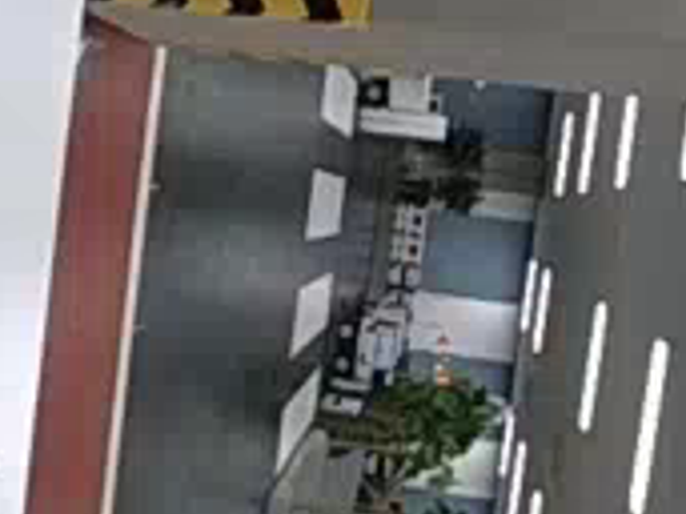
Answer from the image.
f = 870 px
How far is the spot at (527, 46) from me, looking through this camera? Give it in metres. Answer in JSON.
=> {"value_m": 2.12}
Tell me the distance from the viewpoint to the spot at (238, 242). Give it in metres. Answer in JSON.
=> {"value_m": 4.58}
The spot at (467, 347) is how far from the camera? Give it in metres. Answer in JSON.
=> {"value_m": 13.20}
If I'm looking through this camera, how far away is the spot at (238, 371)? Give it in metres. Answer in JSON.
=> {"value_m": 4.97}
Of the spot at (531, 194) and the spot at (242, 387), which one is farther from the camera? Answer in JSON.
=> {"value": "spot at (531, 194)"}
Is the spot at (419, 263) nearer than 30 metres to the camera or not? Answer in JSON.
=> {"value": true}
